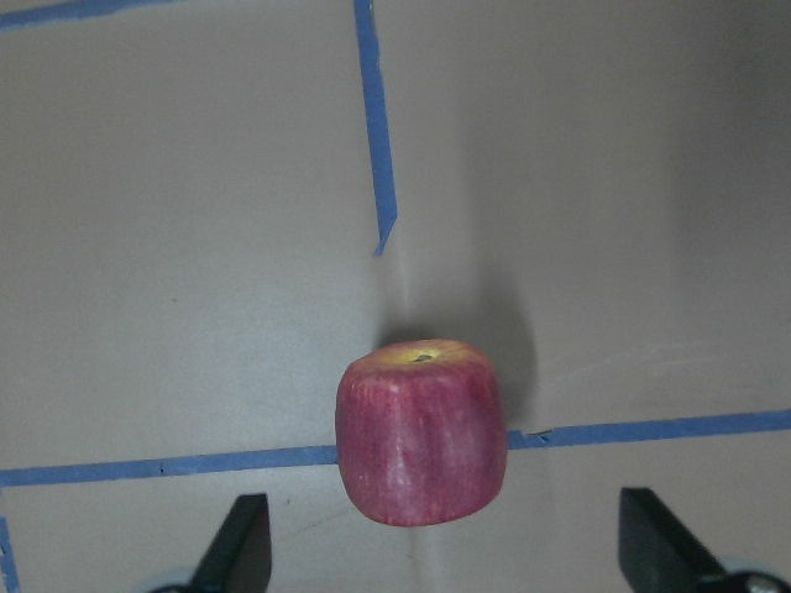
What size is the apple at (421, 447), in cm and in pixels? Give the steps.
True size ≈ 8.2 cm
Edges: (413, 340), (428, 524)
Size in pixels = sqrt((428 - 413)^2 + (524 - 340)^2) = 185 px
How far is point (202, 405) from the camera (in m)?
0.299
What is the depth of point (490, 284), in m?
0.277
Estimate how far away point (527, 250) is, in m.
0.273
